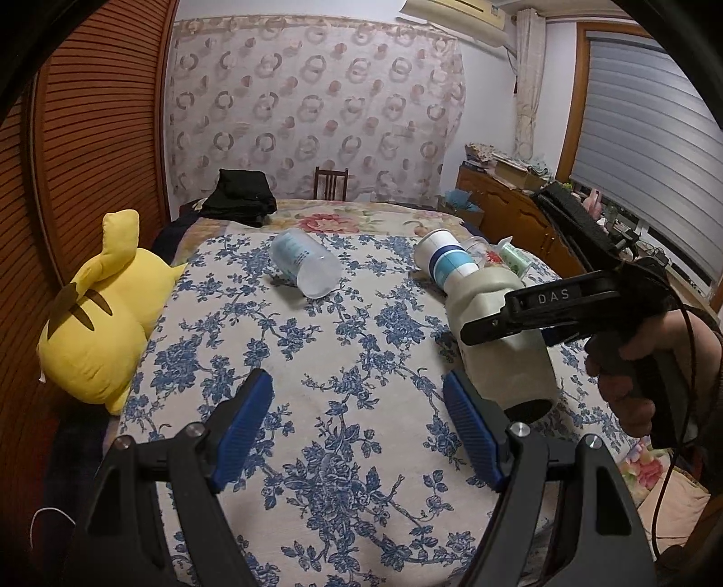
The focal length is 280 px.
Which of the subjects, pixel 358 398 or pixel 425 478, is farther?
pixel 358 398

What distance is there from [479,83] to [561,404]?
246.1cm

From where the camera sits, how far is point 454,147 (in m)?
1.959

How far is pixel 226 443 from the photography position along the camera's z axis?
67 millimetres

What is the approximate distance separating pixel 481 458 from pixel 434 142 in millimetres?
2292

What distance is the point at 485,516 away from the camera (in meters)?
0.136

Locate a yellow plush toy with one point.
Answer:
[100, 325]

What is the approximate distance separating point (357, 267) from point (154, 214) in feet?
3.394

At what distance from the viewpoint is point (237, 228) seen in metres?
0.981

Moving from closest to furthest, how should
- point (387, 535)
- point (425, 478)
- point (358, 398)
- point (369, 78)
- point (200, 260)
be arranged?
point (387, 535) < point (425, 478) < point (358, 398) < point (200, 260) < point (369, 78)

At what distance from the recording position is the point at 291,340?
256 millimetres

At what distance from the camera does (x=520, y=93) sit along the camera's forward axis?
1451mm

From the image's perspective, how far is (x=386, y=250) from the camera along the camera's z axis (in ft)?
1.431

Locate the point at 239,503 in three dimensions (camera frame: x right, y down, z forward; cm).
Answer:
(-7.7, 13.0, 13.0)

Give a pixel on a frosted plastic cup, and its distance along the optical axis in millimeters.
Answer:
[307,267], 287 millimeters

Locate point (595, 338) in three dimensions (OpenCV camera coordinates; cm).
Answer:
(17.3, 2.8, 14.7)

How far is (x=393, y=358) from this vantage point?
0.837 ft

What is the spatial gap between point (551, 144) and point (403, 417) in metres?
2.273

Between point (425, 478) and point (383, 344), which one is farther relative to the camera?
point (383, 344)
